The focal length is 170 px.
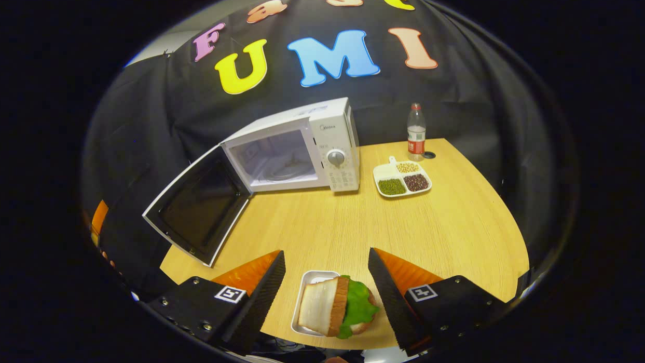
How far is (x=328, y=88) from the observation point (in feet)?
2.011

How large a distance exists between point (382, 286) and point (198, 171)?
50.4cm

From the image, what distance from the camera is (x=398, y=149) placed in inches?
25.08

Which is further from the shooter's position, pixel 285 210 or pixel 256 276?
pixel 285 210

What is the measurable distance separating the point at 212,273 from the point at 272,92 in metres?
0.826

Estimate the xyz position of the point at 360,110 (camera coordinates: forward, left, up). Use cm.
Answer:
(65.6, -16.7, 35.6)

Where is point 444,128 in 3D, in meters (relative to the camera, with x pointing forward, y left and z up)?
(0.599, -0.585, 0.294)

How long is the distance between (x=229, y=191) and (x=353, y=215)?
405 mm

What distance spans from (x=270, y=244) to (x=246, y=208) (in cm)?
22.1

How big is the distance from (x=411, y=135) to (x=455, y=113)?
1.265ft

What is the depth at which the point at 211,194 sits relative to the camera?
42.1cm

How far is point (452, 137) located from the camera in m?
0.613

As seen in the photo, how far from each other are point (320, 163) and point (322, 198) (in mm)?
118

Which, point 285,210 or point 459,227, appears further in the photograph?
point 285,210

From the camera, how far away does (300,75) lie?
1.917ft

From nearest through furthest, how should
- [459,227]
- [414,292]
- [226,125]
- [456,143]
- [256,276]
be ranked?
[414,292], [256,276], [459,227], [456,143], [226,125]

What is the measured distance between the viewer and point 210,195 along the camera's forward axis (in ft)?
1.365

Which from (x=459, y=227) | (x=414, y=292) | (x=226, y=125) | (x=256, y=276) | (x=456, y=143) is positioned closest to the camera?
(x=414, y=292)

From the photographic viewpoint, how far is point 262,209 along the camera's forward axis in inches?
20.30

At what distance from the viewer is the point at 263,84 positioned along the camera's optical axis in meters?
0.618

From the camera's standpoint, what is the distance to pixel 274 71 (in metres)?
0.575

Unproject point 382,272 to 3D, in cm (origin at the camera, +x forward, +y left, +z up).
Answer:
(10.3, -4.5, -7.8)
